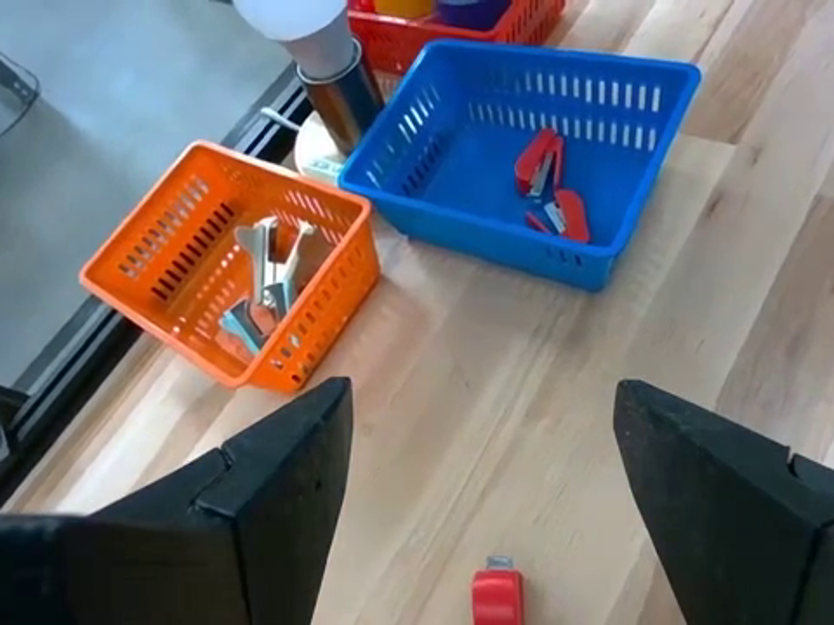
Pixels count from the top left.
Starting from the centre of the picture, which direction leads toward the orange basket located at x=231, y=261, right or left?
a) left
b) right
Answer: a
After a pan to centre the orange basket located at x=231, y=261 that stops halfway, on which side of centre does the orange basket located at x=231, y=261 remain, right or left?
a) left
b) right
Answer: a
